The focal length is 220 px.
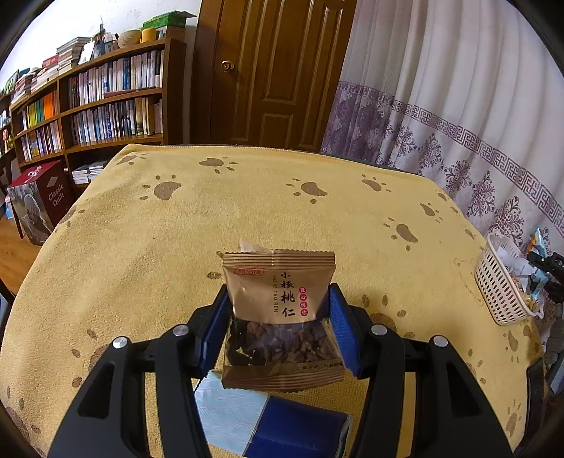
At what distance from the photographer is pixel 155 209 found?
0.244 meters

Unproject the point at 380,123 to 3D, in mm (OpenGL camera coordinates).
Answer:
(447, 489, -807)

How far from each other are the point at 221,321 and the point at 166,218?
19.0cm

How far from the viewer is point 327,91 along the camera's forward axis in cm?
106.4

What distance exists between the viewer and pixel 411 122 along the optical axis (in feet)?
1.925

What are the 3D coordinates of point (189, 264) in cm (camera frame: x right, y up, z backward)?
(-9.1, -3.2, -20.3)

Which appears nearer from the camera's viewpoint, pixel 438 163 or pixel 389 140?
pixel 438 163

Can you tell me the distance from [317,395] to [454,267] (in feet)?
0.977

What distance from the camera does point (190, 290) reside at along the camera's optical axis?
18.3 centimetres

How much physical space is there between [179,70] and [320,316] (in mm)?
1280

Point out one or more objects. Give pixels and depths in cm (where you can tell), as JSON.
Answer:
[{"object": "walnut-kernel packet", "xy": [279, 303], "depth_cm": 11.1}, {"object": "panelled wooden door", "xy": [271, 70], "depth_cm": 96.7}, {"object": "packed wooden bookshelf", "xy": [88, 102]}, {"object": "paw-print cloth", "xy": [247, 197], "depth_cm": 30.2}]

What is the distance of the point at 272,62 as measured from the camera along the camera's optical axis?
36.67 inches

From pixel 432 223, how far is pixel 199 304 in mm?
417

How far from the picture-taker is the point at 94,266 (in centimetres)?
16.3

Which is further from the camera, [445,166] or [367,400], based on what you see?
[445,166]

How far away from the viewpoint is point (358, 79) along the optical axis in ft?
2.483

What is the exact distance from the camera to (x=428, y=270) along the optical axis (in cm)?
25.4

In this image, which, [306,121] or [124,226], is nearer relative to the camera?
[124,226]
